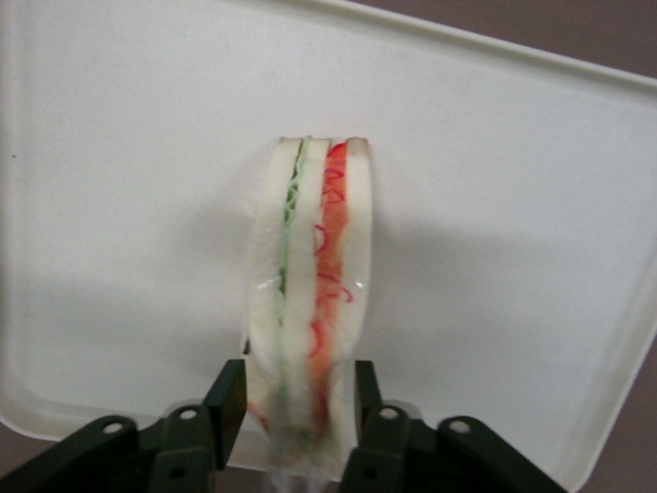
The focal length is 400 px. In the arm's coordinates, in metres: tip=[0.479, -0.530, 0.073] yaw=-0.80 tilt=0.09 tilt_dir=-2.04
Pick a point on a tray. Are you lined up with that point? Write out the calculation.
Tray: at (513, 185)
Where the gripper would land: (301, 379)
Offset right in the image ≈ 0.115 m
Offset up in the image ≈ 0.071 m
Image right, in the arm's axes = (cos(yaw), sin(yaw)) = (cos(-0.80), sin(-0.80)) = (0.697, -0.717)
Image up, in the arm's axes = (-sin(yaw), cos(yaw)) = (0.717, 0.697)
Move = offset right × image right + offset up × image up = 0.115 × (0.697, -0.717) + 0.071 × (0.717, 0.697) = (0.131, -0.033) m
New position = tip + move = (0.479, -0.530) + (0.131, -0.033) = (0.610, -0.563) m
Distance to move = √(0.131² + (-0.033)²) = 0.135 m
Lined up (within 0.02 m)? 0.135 ≥ 0.02, so no
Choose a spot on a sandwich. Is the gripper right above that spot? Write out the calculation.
Sandwich: at (310, 298)
Where the gripper would land: (301, 379)
Offset right in the image ≈ 0.004 m
Offset up in the image ≈ 0.035 m
Image right, in the arm's axes = (cos(yaw), sin(yaw)) = (cos(-0.80), sin(-0.80)) = (0.697, -0.717)
Image up, in the arm's axes = (-sin(yaw), cos(yaw)) = (0.717, 0.697)
Move = offset right × image right + offset up × image up = 0.004 × (0.697, -0.717) + 0.035 × (0.717, 0.697) = (0.028, 0.022) m
New position = tip + move = (0.479, -0.530) + (0.028, 0.022) = (0.507, -0.508) m
Distance to move = √(0.028² + 0.022²) = 0.036 m
Lined up (within 0.02 m)? 0.036 ≥ 0.02, so no
